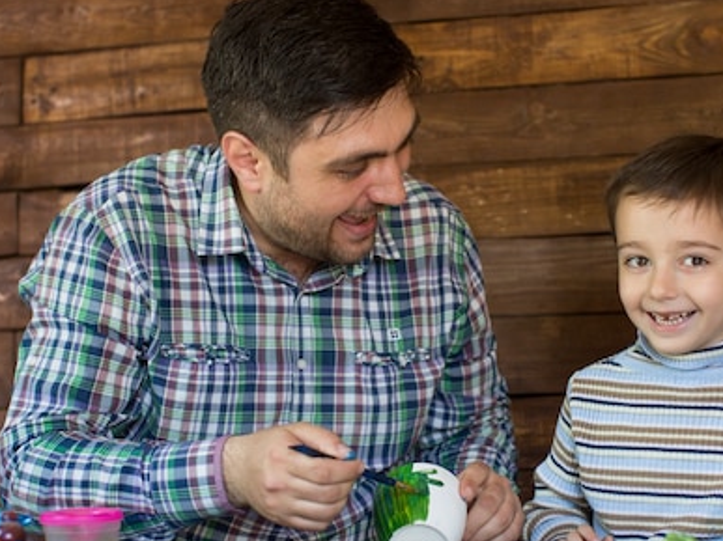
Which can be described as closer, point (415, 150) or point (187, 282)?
point (187, 282)

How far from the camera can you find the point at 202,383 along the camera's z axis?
212cm

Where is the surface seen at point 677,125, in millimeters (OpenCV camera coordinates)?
(601, -276, 2586)

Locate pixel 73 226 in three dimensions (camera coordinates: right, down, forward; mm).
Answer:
(-437, -67, 2105)

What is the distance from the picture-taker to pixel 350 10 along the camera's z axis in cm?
210

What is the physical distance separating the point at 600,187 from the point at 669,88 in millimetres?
229

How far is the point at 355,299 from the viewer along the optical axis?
2241 mm

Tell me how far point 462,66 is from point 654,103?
1.25 feet

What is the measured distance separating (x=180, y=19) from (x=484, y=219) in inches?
29.8

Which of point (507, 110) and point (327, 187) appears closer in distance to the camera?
point (327, 187)

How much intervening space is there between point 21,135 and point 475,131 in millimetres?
955

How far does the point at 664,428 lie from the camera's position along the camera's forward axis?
195 cm

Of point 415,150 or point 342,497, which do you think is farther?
point 415,150

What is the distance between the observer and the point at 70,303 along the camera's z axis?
6.66ft

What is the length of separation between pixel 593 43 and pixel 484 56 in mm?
212

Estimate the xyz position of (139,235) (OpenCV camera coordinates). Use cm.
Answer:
(-34, -5, 211)

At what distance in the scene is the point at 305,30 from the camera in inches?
81.6

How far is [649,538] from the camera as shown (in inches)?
75.1

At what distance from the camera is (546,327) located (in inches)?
104

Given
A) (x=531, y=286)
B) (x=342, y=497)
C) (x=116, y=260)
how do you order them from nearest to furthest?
(x=342, y=497) < (x=116, y=260) < (x=531, y=286)

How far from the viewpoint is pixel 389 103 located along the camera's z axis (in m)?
2.10

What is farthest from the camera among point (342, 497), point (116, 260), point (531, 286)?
point (531, 286)

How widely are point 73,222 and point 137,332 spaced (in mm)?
200
